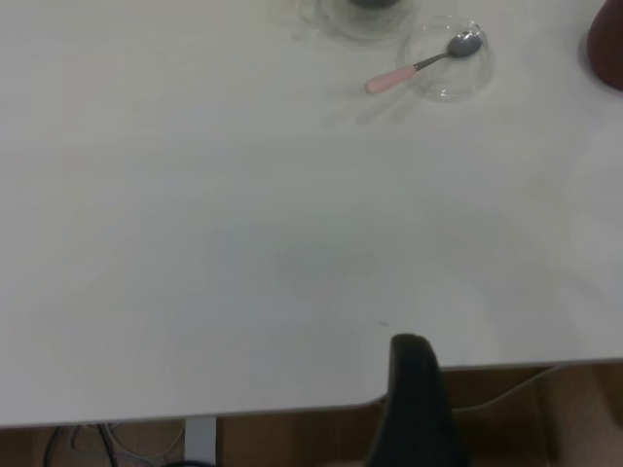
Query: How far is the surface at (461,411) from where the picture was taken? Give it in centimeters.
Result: Somewhere near 121 cm.
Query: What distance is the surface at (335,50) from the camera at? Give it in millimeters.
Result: Roughly 579 mm.
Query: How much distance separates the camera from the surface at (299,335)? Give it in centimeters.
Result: Depth: 48 cm.
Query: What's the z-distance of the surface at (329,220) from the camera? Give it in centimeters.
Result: 51 cm or so.
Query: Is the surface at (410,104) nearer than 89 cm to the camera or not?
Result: Yes.
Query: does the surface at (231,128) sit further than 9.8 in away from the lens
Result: Yes.
